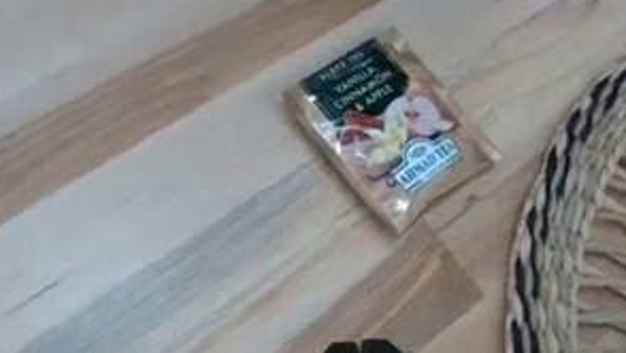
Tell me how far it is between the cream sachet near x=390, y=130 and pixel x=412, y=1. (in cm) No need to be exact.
7 centimetres.
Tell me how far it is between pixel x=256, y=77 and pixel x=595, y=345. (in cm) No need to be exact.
17 centimetres.
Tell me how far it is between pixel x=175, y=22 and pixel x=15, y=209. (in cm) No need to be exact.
10 centimetres.
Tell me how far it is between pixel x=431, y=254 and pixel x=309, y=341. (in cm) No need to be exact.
6 centimetres.
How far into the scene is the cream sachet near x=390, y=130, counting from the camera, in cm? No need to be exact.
28 centimetres.
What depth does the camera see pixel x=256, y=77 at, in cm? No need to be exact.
28 centimetres.
